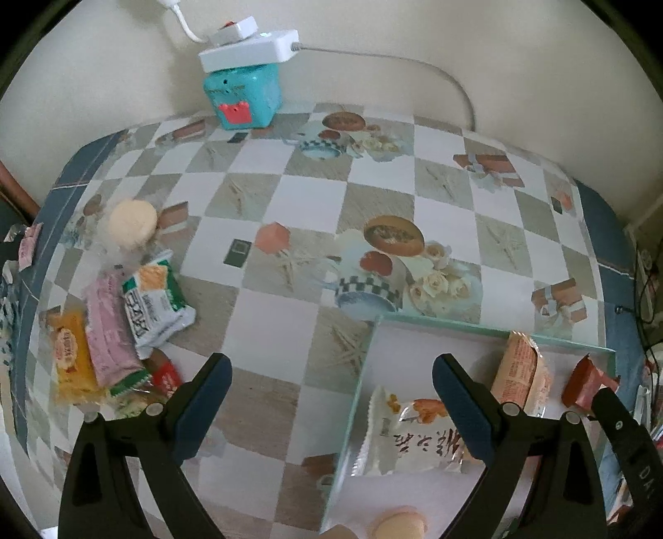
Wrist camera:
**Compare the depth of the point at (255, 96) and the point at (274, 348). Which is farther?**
The point at (255, 96)

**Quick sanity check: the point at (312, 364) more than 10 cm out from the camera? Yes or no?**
Yes

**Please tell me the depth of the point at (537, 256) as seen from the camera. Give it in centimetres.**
19.7 cm

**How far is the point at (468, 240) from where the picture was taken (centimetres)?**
20.3 cm

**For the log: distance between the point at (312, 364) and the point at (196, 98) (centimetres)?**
41.4 cm

